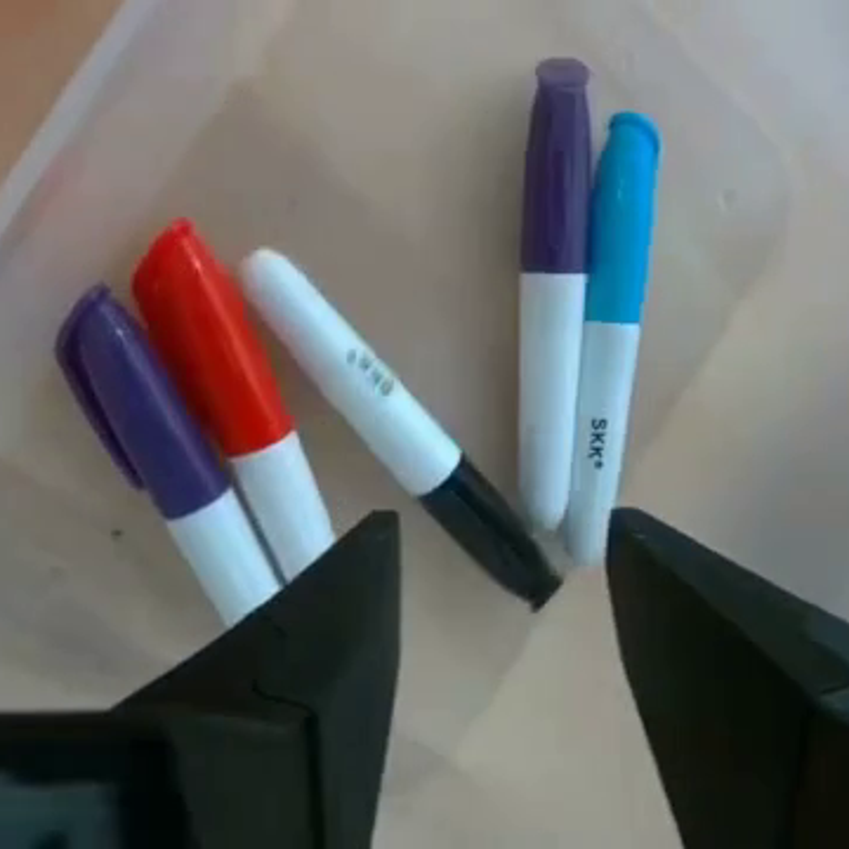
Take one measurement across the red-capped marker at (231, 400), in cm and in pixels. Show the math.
Actual size ≈ 1.4 cm
Endpoints: (197, 415), (275, 382)
Size in pixels = sqrt((275 - 197)^2 + (415 - 382)^2) = 85 px
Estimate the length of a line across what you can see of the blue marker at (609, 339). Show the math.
Actual size ≈ 8.7 cm
Endpoints: (588, 565), (631, 114)
Size in pixels = sqrt((631 - 588)^2 + (565 - 114)^2) = 453 px
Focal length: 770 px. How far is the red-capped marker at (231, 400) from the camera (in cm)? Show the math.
Distance from the camera = focal length * actual size / size in pixels = 770 * 1.4 / 85 = 12.7 cm
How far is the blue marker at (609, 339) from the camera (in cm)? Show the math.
Distance from the camera = focal length * actual size / size in pixels = 770 * 8.7 / 453 = 14.8 cm
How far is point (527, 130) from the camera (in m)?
0.147
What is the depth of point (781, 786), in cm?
6.7
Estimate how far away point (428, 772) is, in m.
0.164
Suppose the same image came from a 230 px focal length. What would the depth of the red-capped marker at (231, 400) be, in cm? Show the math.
Distance from the camera = focal length * actual size / size in pixels = 230 * 1.4 / 85 = 3.8 cm
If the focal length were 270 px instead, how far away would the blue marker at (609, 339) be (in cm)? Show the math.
Distance from the camera = focal length * actual size / size in pixels = 270 * 8.7 / 453 = 5.2 cm
